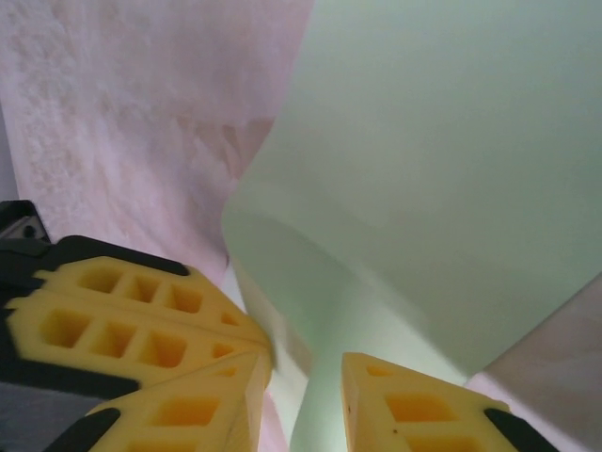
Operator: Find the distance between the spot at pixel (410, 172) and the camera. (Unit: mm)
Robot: around 95 millimetres
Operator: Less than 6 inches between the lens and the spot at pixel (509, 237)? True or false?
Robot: true
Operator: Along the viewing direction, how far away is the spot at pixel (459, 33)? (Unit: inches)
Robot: around 3.1 inches
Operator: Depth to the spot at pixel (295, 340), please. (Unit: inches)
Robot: around 5.6 inches
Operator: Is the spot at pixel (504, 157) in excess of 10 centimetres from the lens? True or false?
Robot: false
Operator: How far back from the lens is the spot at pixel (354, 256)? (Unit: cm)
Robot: around 11.3 centimetres
